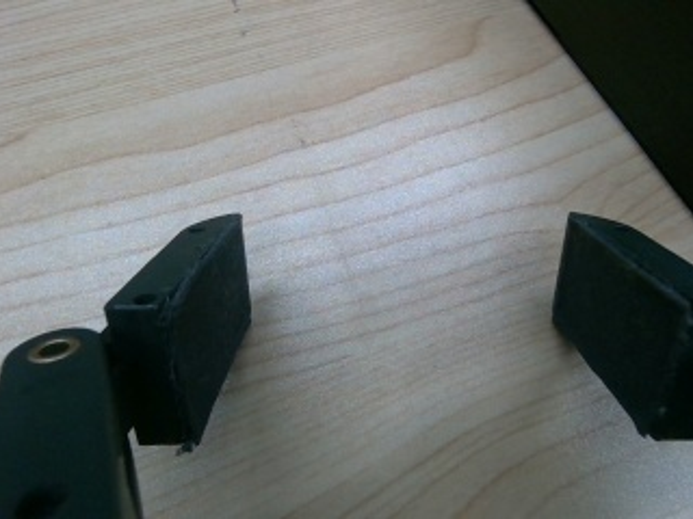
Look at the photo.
1. Can you tell how far pixel (360,161) is from the camera?
A. 12 cm
B. 2 cm
C. 4 cm
D. 7 cm
A
2. How much distance separates the camera from pixel (48,251)?
A. 7 cm
B. 11 cm
B
3. the depth at pixel (652,340)?
A. 7 cm
B. 4 cm
A
4. Distance of pixel (574,135) from the lens?
A. 12 cm
B. 20 cm
C. 32 cm
D. 52 cm
A
